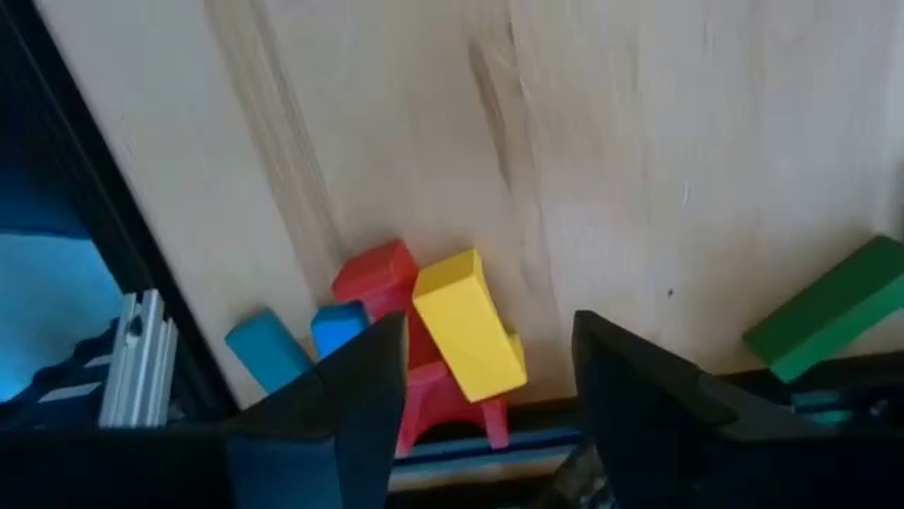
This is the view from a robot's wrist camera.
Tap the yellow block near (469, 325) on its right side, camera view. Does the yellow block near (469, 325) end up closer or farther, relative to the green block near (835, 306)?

farther

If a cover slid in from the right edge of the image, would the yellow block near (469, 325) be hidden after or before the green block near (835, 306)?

after

